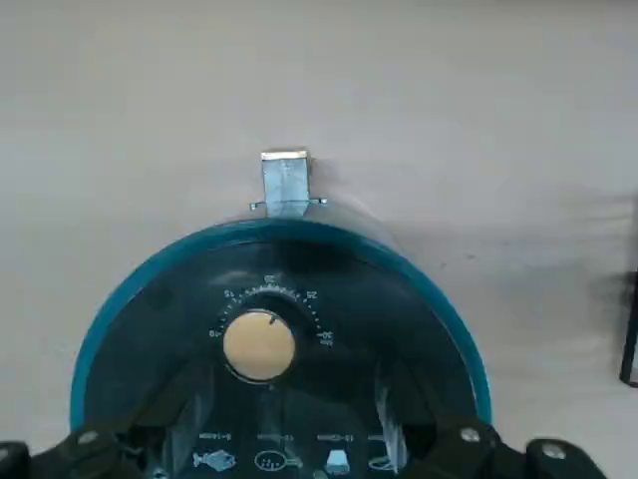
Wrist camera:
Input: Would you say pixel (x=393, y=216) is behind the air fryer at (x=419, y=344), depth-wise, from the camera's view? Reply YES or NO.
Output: YES
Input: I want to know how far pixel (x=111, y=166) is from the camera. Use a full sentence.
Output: From where the picture was taken, pixel (x=111, y=166) is about 43.5 cm away.
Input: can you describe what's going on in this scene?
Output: a dark appliance with a rounded teal rim sits on a pale, plain surface, with a tan dial and small white markings on its panel. a shiny metal bracket sticks out behind it, and black gripper parts show at the bottom of the view. part of a dark object is just visible at the right edge.
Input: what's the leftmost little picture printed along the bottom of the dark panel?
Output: a white fish
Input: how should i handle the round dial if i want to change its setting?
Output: grip it gently by the edges and twist it slowly, without pulling on it.
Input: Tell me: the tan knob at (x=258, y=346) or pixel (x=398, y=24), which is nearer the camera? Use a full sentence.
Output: For the tan knob at (x=258, y=346) versus pixel (x=398, y=24), closer to the camera is the tan knob at (x=258, y=346).
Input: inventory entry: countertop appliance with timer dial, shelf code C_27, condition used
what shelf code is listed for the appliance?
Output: C_27
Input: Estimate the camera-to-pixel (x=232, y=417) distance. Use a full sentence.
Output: Relative to the camera, pixel (x=232, y=417) sits at a depth of 18.6 cm.
